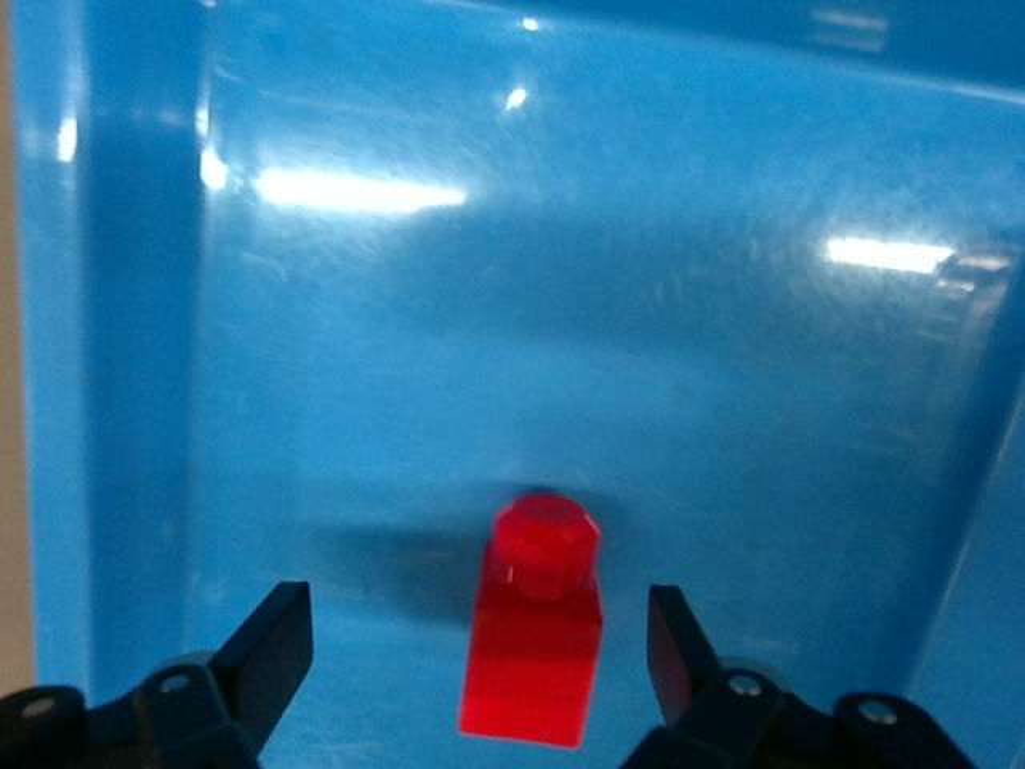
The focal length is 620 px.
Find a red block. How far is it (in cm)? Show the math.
Position in the image: (535, 640)
Opposite edges: (521, 739), (555, 495)
Size in the image = √((555 − 521)² + (739 − 495)²) = 246 px
Physical size ≈ 5.9 cm
Depth = focal length × physical size / size in the image = 620 × 5.9 / 246 = 14.9 cm
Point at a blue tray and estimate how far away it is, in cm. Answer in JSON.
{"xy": [378, 268], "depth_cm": 15.7}
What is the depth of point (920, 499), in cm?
16.9
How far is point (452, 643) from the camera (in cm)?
18.3
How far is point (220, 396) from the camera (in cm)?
16.6
